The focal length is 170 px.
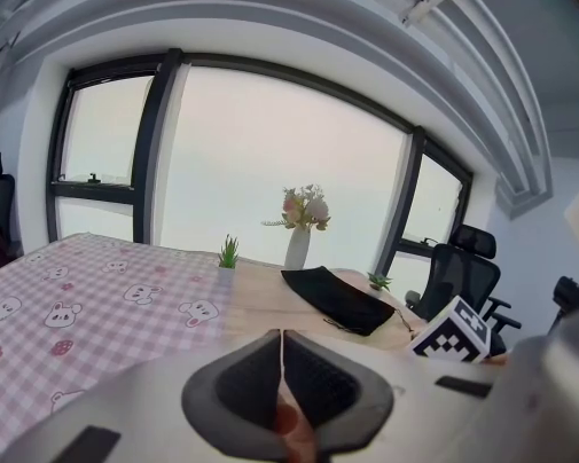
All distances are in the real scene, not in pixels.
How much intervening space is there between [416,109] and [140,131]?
1.648m

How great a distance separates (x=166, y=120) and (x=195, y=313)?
108.4 centimetres

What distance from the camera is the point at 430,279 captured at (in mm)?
989

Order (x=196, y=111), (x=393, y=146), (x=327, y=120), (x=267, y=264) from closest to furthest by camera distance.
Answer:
(x=267, y=264) → (x=196, y=111) → (x=327, y=120) → (x=393, y=146)

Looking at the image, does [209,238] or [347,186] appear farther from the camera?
[347,186]

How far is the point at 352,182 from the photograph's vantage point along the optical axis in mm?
1120

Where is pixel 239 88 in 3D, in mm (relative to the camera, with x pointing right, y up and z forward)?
(-287, 853, 853)

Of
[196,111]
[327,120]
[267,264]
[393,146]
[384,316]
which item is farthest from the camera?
[393,146]

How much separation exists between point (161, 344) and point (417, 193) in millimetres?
1689

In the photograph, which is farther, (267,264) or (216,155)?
(216,155)

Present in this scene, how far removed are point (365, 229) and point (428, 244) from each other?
0.757 m

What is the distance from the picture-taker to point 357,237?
3.992 ft

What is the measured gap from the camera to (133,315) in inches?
10.03

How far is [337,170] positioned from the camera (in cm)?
108.0

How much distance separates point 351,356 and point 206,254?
0.676m

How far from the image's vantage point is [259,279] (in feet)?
1.834

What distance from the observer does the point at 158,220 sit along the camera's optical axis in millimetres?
922

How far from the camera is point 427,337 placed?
13.2cm

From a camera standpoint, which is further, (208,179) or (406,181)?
(406,181)

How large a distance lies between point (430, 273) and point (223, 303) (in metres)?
1.317

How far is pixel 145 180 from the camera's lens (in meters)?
0.770

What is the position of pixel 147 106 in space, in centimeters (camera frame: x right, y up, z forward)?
(-77.1, 71.7, 67.9)

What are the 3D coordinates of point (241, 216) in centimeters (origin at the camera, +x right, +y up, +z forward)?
(-29.1, 9.6, 102.6)
